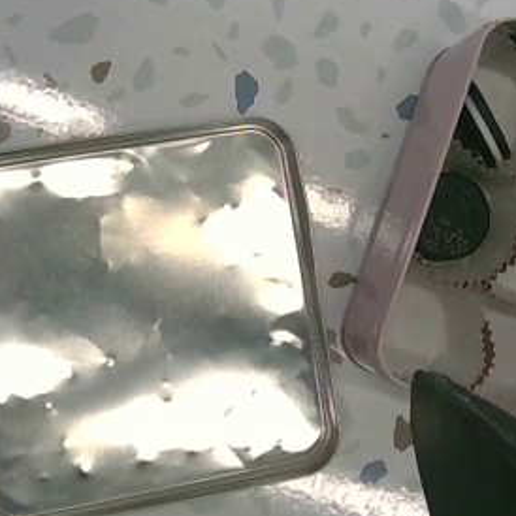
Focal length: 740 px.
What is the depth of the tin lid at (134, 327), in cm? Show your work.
Physical size ≈ 18.5 cm
Edges: (101, 139), (166, 499)
Size in the image = sqrt((166 - 101)^2 + (499 - 139)^2) = 366 px
Depth = focal length * physical size / size in the image = 740 * 18.5 / 366 = 37.4 cm
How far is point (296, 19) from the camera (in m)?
0.38
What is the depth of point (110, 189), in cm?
36.8
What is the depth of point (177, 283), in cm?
37.4
